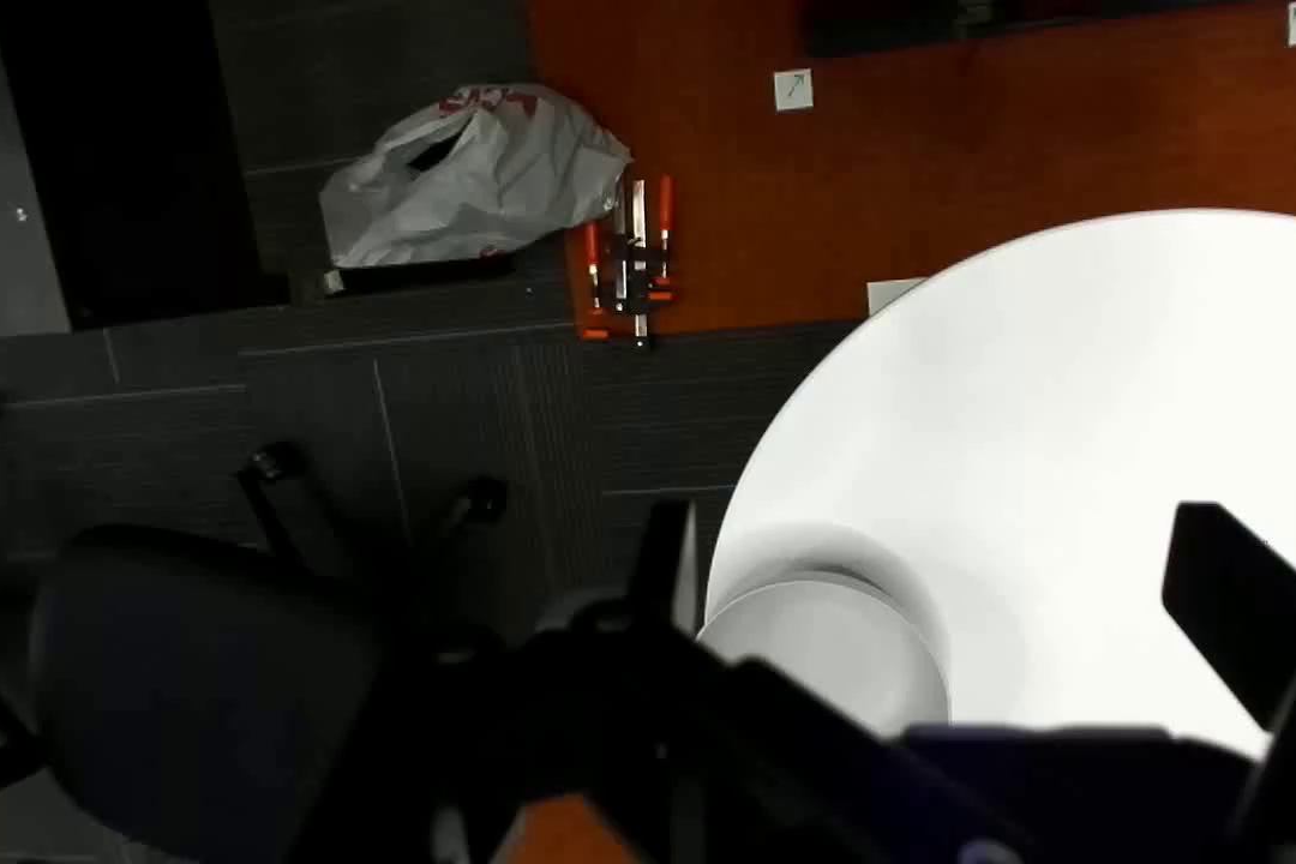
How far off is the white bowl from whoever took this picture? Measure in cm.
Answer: 59.9
